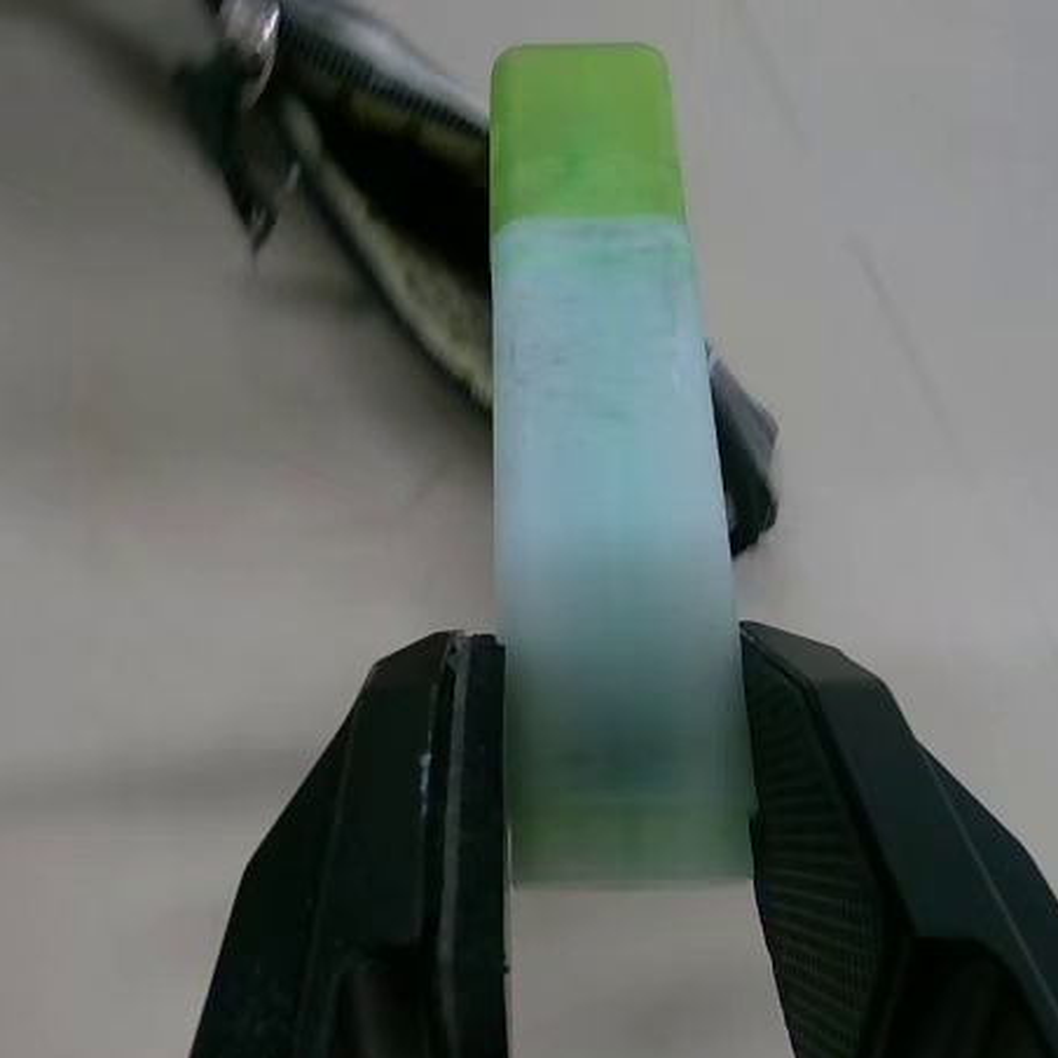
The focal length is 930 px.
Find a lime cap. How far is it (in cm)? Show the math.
Pixel: (581, 111)
Edge pixels: (491, 139), (674, 128)
Span in the image = √((674 - 491)² + (139 - 128)²) = 183 px
True span ≈ 2.2 cm
Distance from the camera = focal length · true span / span in the image = 930 · 2.2 / 183 = 11.2 cm
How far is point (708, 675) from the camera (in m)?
0.09
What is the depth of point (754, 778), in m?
0.08
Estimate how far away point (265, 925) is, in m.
0.06
